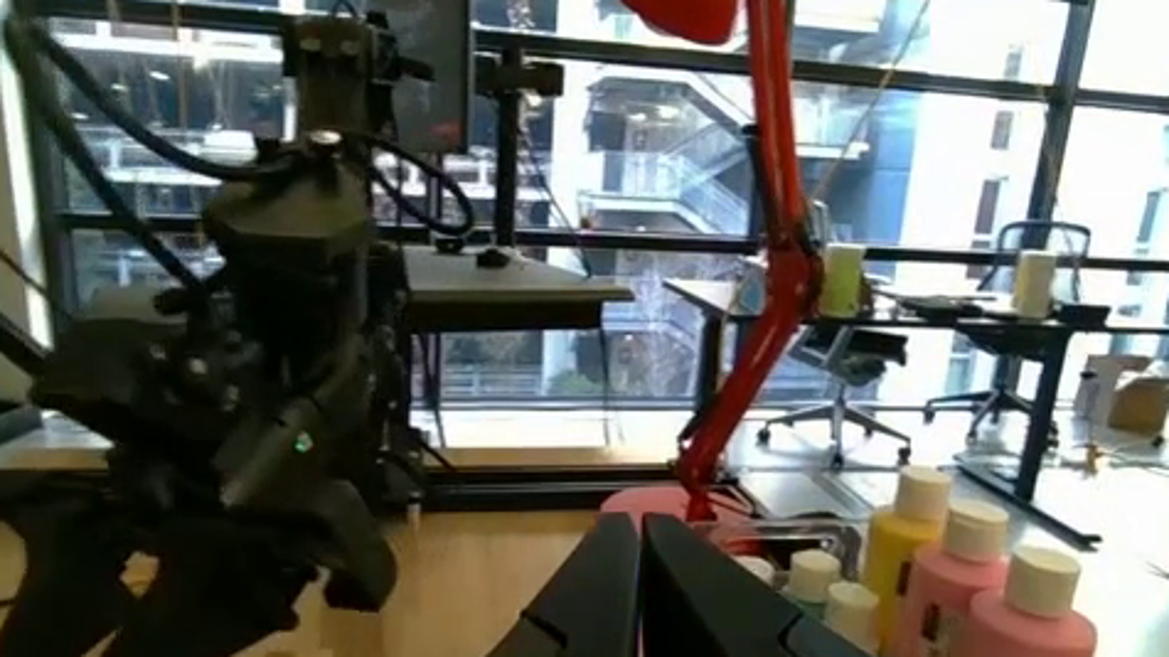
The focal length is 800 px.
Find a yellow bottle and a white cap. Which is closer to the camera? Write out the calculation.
Yellow bottle: at (909, 522), depth ≈ 42.8 cm
White cap: at (1044, 572), depth ≈ 32.7 cm
Compare the depths: 32.7 < 42.8
Closer to the camera: white cap
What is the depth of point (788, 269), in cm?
52.8
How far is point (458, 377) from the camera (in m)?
3.625
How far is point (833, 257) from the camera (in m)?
2.385
